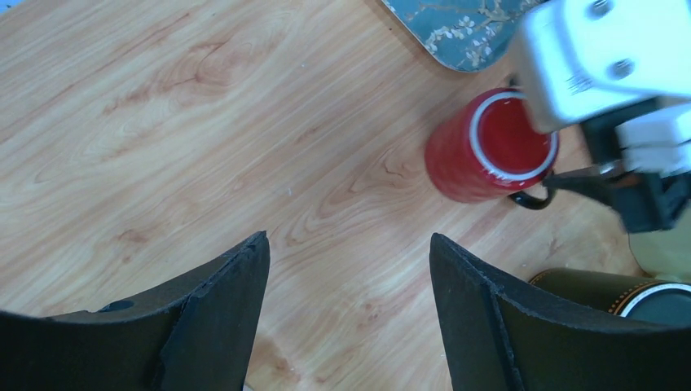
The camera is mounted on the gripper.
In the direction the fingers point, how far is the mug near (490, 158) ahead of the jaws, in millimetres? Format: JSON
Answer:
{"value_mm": 107}
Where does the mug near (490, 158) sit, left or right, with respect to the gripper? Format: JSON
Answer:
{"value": "right"}
